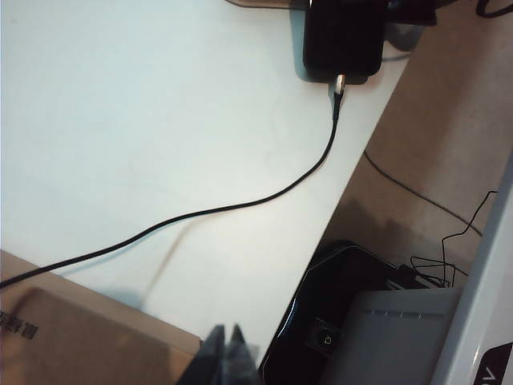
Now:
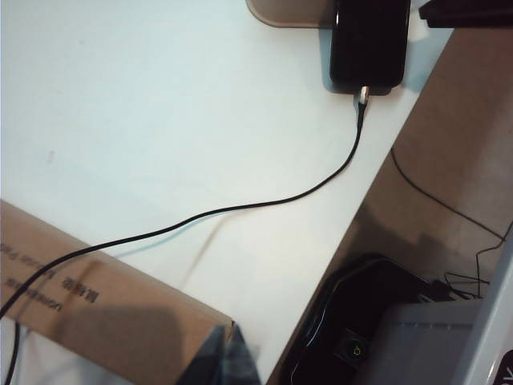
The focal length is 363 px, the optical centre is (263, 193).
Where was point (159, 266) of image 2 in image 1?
[115, 283]
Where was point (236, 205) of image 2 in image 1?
[202, 210]
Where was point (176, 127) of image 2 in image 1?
[130, 121]
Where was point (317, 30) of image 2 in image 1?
[288, 12]
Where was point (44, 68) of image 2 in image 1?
out of view
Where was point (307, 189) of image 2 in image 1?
[281, 189]
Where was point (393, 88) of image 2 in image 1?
[369, 77]
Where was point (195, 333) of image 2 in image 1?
[157, 366]
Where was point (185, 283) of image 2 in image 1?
[145, 299]
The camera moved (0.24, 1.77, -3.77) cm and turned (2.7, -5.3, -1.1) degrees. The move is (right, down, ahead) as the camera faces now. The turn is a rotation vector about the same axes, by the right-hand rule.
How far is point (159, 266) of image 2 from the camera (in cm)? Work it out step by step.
In image 1: (115, 283)
Lens distortion: small
Without the rotation = (115, 283) rotated by (-2.7, 5.3, 1.1) degrees = (149, 296)
Disparity in y = 296 - 266 = 30 px
Pixels from centre = 296 - 193 = 103 px
Depth = (focal length * move down - pixels from centre * move ahead) / disparity = (363 * 1.77 - 103 * (-3.77)) / 30 = (642.51 - (-388.31)) / 30 = 1030.82 / 30 = 34.4 cm
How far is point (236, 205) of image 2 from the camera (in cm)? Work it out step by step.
In image 1: (202, 210)
Lens distortion: small
Without the rotation = (202, 210) rotated by (-2.7, 5.3, 1.1) degrees = (235, 226)
Disparity in y = 226 - 205 = 21 px
Pixels from centre = 226 - 193 = 33 px
Depth = (focal length * move down - pixels from centre * move ahead) / disparity = (363 * 1.77 - 33 * (-3.77)) / 21 = (642.51 - (-124.41)) / 21 = 766.92 / 21 = 36.5 cm
